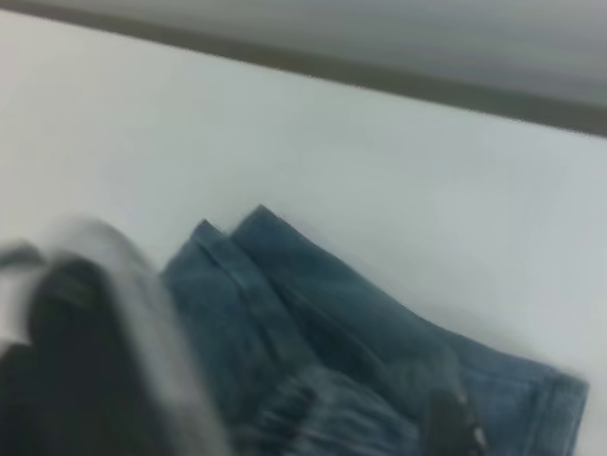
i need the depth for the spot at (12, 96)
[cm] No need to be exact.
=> The camera is 55 cm from the spot at (12, 96).
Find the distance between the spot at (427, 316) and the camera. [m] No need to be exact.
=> 0.45 m.
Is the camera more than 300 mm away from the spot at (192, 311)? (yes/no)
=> yes
